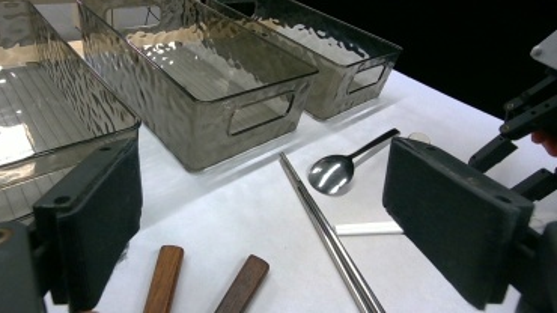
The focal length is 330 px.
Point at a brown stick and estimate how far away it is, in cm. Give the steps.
Location: (172, 252)
Endpoints: (152, 277), (175, 283)
Apparent span = sqrt((175 - 152)^2 + (283 - 277)^2) = 24 px
True span: about 1.5 cm
Distance = focal length * true span / apparent span = 330 * 1.5 / 24 = 20.6 cm
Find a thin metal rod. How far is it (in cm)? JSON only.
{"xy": [365, 294], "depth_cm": 22.9}
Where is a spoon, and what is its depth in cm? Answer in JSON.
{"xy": [331, 169], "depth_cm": 31.7}
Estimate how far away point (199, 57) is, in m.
0.481
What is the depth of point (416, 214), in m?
0.085
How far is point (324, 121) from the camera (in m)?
0.407
